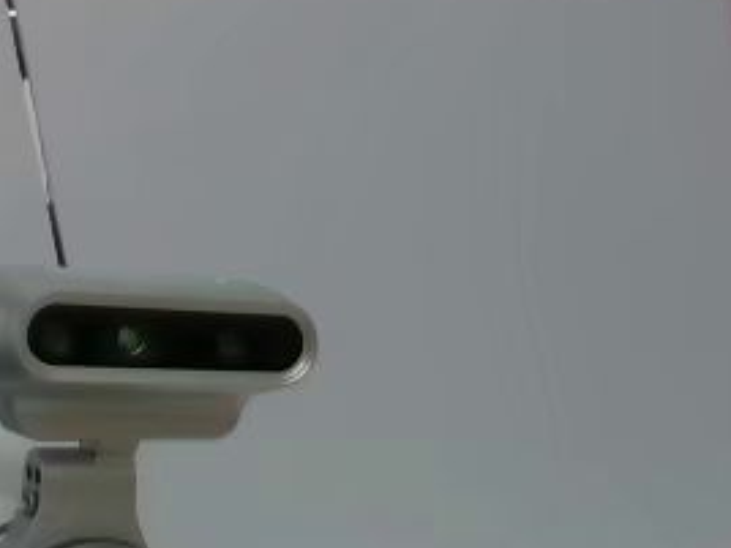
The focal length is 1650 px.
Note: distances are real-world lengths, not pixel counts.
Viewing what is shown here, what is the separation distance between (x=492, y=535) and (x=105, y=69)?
32.7 centimetres

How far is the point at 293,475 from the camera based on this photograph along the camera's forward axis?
2.922ft

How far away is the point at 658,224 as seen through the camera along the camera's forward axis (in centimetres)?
93.9

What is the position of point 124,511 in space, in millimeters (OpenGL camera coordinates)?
(-65, -64, -444)

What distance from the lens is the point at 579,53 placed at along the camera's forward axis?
0.926m

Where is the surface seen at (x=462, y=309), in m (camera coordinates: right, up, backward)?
(0.054, -0.019, -0.913)

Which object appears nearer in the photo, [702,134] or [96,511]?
[96,511]

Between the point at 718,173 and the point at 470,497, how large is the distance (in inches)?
9.26

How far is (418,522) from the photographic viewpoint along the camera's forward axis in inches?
35.74

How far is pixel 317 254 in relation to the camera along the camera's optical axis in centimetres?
89.2

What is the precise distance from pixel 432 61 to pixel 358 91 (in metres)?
0.044

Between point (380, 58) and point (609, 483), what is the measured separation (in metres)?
0.272

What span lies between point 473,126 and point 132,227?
194 millimetres

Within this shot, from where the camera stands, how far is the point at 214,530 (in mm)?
880

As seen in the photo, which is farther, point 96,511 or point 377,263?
point 377,263

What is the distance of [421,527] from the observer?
0.908m

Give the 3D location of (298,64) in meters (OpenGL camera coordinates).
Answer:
(-0.035, 0.111, -0.888)

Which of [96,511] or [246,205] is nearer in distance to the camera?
[96,511]

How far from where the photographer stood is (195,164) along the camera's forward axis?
0.875 meters

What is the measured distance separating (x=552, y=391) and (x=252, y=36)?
0.254 metres

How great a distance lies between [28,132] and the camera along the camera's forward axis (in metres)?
0.854
